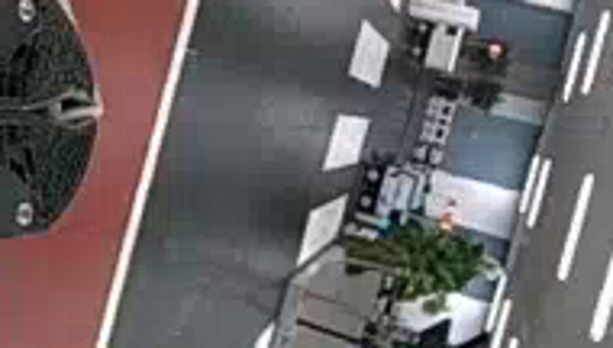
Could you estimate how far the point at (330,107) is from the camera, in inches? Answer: Depth: 241.8 inches.
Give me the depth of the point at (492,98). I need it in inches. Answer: It's about 544.1 inches away.
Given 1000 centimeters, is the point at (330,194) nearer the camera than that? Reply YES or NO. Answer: YES
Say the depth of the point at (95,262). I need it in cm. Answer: 282.3 centimeters.
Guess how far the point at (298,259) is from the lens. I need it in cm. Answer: 664.4 centimeters, roughly.
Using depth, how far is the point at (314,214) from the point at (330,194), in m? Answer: They're about 0.624 meters apart.
